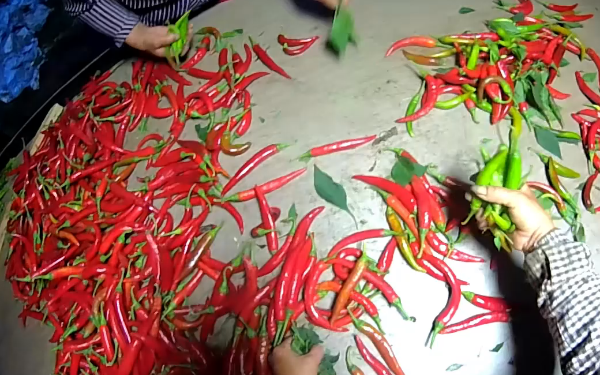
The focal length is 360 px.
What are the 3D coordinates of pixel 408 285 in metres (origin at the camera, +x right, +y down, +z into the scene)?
(0.169, 0.155, 0.527)

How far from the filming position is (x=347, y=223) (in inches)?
23.17

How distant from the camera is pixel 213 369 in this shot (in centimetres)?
53.2

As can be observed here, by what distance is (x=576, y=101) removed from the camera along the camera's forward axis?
560 mm

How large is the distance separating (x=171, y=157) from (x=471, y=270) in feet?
1.990

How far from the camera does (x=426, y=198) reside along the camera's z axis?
535 millimetres

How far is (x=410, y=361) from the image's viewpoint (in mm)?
485

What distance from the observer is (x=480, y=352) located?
0.462 meters

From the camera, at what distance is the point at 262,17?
0.812 m

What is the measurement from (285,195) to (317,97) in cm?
20.7

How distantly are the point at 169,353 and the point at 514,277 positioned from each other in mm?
594

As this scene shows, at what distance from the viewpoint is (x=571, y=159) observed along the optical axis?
523 millimetres

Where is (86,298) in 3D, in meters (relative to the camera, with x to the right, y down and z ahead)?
(-0.450, 0.193, 0.604)

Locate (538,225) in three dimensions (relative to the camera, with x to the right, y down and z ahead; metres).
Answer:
(0.284, 0.039, 0.357)

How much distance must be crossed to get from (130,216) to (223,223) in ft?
0.681

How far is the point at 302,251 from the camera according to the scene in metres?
0.568

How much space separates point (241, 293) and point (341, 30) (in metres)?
0.511
